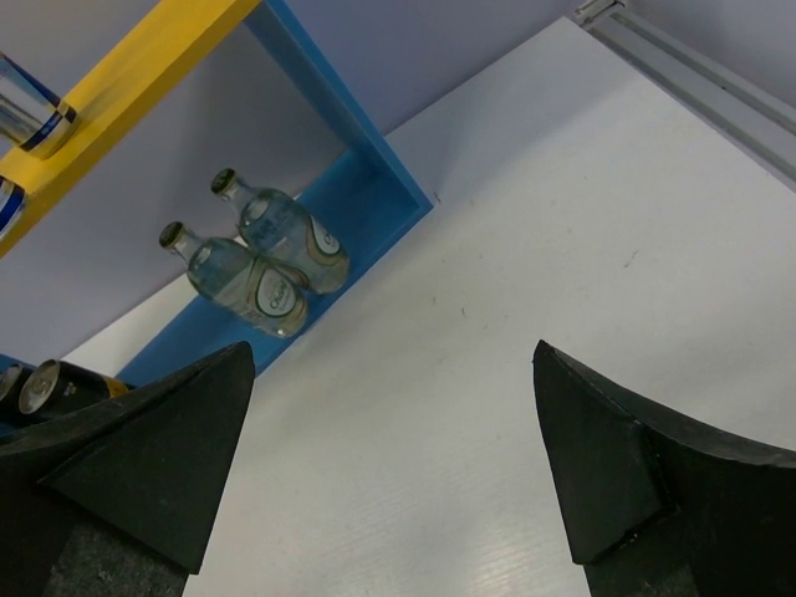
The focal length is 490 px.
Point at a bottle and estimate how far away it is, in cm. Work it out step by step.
Position in the image: (239, 280)
Endpoints: (160, 234), (305, 319)
Size in pixels = sqrt((305 - 160)^2 + (319 - 234)^2) = 168 px
Actual size: about 16.7 cm
Distance from the camera = focal length * actual size / size in pixels = 490 * 16.7 / 168 = 48.7 cm
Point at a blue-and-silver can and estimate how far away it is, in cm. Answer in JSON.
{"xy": [13, 193], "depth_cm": 33.9}
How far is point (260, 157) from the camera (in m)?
0.65
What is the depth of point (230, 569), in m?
0.44
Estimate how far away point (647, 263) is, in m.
0.39
